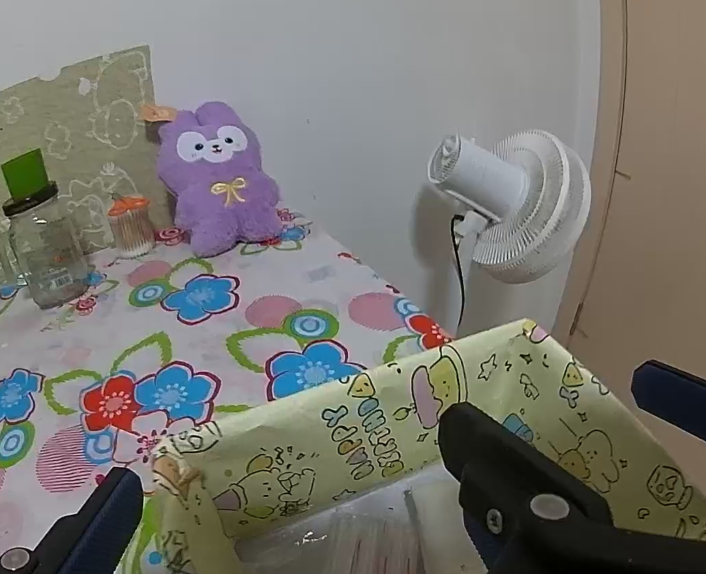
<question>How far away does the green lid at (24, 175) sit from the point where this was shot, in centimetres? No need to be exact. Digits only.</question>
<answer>35</answer>
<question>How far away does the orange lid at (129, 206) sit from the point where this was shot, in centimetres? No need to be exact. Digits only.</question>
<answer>45</answer>
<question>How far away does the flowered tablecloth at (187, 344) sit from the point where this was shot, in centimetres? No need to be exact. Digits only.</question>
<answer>35</answer>
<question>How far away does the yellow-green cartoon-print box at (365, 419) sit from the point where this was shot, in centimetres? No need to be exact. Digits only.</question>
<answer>18</answer>
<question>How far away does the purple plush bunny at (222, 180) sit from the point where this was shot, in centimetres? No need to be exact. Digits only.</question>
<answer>48</answer>
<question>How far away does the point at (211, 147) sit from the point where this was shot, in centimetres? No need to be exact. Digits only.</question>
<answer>49</answer>
